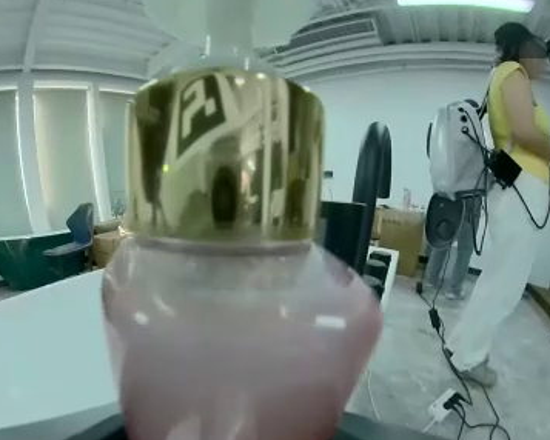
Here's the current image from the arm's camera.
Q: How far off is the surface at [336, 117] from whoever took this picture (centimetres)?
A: roughly 362 cm
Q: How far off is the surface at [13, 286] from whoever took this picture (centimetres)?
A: roughly 153 cm
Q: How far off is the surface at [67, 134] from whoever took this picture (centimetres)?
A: roughly 256 cm
